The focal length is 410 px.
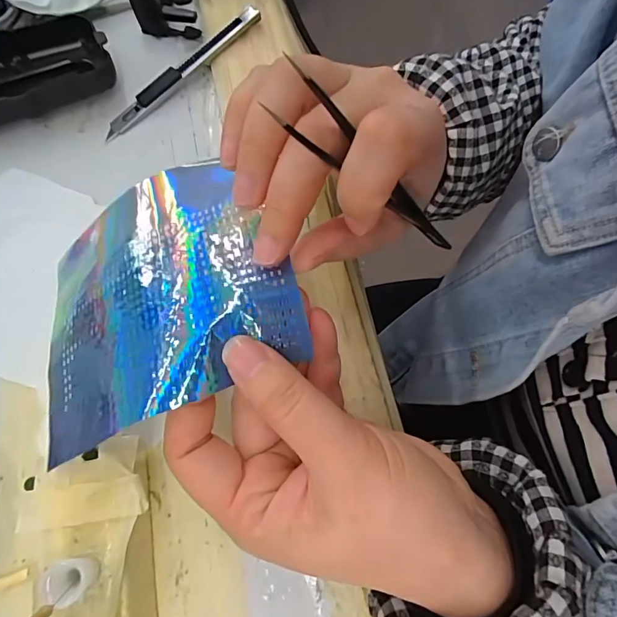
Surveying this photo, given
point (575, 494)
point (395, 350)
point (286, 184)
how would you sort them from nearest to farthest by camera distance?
point (286, 184)
point (575, 494)
point (395, 350)

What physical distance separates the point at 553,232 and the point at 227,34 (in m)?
0.242

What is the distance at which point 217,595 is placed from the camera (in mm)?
187

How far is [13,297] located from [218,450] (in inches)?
6.00

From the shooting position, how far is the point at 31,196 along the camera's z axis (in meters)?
0.246

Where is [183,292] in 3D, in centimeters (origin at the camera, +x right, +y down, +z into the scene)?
(-4.7, -0.6, 15.9)

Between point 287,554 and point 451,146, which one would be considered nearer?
point 287,554

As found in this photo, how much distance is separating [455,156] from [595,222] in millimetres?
76

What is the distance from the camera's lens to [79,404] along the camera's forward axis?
16.4cm

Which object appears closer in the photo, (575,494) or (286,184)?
(286,184)

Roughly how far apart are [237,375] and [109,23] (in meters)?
0.300

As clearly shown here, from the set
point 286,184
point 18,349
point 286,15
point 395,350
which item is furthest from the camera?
point 395,350

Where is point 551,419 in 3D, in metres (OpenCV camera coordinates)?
(0.123, 0.056, 0.205)

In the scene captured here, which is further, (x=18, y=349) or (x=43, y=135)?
(x=43, y=135)

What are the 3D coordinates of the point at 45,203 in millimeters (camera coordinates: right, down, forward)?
(-152, -61, 244)

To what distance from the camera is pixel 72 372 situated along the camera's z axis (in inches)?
6.86

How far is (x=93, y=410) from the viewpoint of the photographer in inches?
6.18

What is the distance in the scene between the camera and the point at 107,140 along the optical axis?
26.4 centimetres

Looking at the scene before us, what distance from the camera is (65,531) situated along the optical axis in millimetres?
165

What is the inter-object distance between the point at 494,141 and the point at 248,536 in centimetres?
23.1

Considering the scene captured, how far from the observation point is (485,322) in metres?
0.249

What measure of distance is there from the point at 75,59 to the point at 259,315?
0.799 feet

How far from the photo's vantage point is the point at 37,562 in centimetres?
16.1
